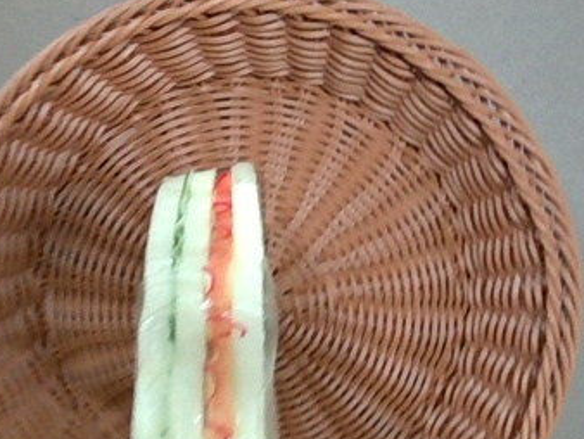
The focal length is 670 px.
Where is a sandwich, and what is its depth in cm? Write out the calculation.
Pixel: (203, 344)
Opposite edges: (137, 348), (275, 348)
Apparent size = 275 − 137 = 138 px
Physical size ≈ 5.3 cm
Depth = focal length × physical size ÷ apparent size = 670 × 5.3 ÷ 138 = 25.7 cm
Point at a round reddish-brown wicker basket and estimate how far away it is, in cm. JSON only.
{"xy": [425, 258], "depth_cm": 33.1}
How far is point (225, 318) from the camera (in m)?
0.259
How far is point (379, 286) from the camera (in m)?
0.332
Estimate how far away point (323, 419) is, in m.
0.344
